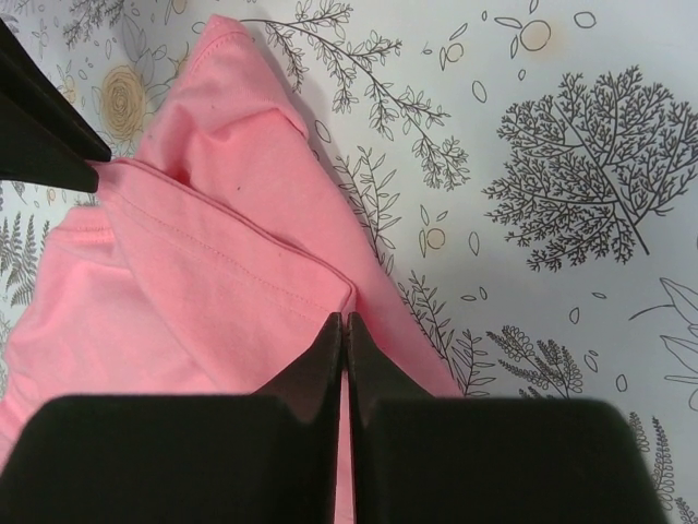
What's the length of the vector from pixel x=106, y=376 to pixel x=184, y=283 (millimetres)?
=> 123
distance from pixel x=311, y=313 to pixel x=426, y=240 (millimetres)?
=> 55
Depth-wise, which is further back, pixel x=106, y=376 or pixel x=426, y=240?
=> pixel x=106, y=376
